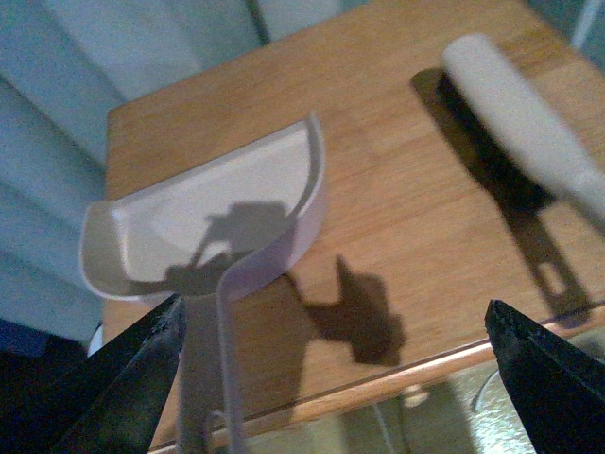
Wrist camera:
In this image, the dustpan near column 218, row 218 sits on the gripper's left.
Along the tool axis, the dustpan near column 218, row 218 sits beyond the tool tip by 22.1 centimeters.
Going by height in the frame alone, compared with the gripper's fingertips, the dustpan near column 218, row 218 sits higher.
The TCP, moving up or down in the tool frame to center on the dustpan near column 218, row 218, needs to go 8.8 centimeters down.
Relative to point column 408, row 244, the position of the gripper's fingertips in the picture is lower.
